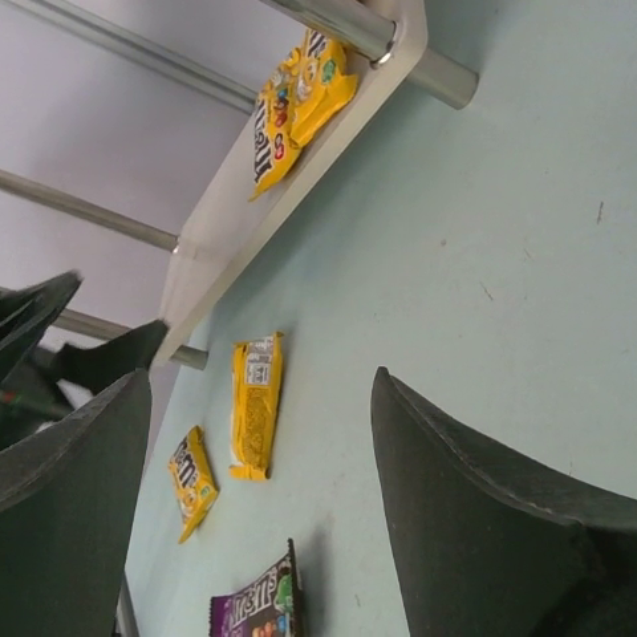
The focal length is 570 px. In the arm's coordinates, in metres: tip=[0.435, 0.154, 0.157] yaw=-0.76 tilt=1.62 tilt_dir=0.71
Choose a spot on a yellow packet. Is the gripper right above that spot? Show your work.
Yellow packet: pixel (258, 357)
Spot straight below the gripper: (628, 505)
Gap right in the image ≈ -0.223 m
Gap up in the image ≈ 0.229 m
Image right, in the arm's axes = (cos(yaw), sin(yaw)) = (cos(-0.76), sin(-0.76)) = (0.725, -0.689)
Image up, in the arm's axes = (-sin(yaw), cos(yaw)) = (0.689, 0.725)
Move = gap right * image right + gap up * image up = -0.223 * (0.725, -0.689) + 0.229 * (0.689, 0.725) = (-0.004, 0.320) m
New position = tip + move = (0.435, 0.154) + (-0.004, 0.320) = (0.431, 0.474) m
Length of the move = sqrt((-0.004)^2 + 0.320^2) = 0.320 m
Lined up (within 0.02 m)? 0.320 >= 0.02, so no
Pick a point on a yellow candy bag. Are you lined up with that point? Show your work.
Yellow candy bag: pixel (324, 85)
Spot straight below the gripper: (628, 505)
Gap right in the image ≈ -0.012 m
Gap up in the image ≈ 0.270 m
Image right, in the arm's axes = (cos(yaw), sin(yaw)) = (cos(-0.76), sin(-0.76)) = (0.725, -0.689)
Image up, in the arm's axes = (-sin(yaw), cos(yaw)) = (0.689, 0.725)
Move = gap right * image right + gap up * image up = -0.012 * (0.725, -0.689) + 0.270 * (0.689, 0.725) = (0.177, 0.204) m
New position = tip + move = (0.435, 0.154) + (0.177, 0.204) = (0.612, 0.358) m
Length of the move = sqrt(0.177^2 + 0.204^2) = 0.270 m
Lined up (within 0.02 m)? 0.270 >= 0.02, so no
